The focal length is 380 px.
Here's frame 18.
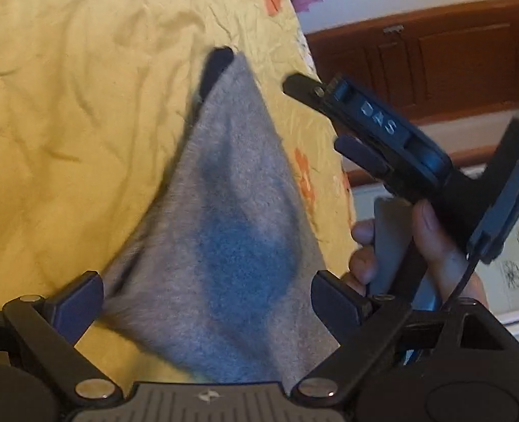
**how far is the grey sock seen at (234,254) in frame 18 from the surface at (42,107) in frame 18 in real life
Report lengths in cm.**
16.5 cm

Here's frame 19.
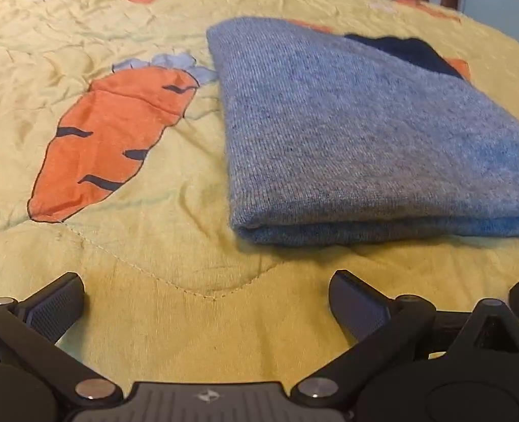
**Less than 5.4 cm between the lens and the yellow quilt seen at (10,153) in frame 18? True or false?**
false

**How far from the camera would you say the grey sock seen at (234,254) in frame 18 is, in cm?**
26.4 cm

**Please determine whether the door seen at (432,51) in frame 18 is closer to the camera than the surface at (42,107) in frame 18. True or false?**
false

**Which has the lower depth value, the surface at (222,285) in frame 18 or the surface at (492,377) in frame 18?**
the surface at (492,377) in frame 18

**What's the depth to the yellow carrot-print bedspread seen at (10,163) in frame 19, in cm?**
20.1 cm

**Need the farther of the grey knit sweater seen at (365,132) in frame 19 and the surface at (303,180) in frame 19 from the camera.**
the grey knit sweater seen at (365,132) in frame 19

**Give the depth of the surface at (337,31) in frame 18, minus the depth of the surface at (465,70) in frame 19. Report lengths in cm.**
185.3 cm

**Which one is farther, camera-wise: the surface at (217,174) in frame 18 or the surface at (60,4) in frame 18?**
the surface at (217,174) in frame 18

